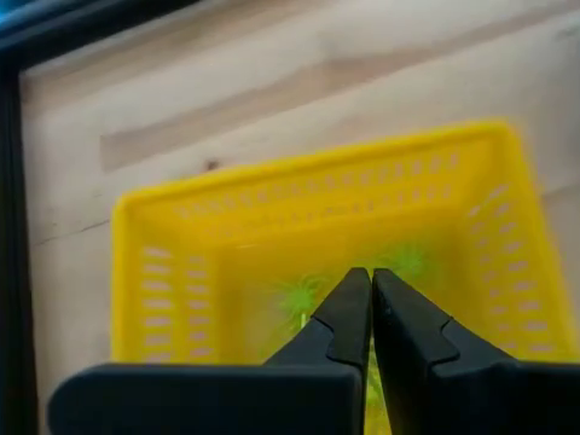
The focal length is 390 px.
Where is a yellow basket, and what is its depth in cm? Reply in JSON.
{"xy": [309, 207], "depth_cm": 17.2}
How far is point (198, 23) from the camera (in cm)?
24.1
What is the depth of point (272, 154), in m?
0.210
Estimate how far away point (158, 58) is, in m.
0.239
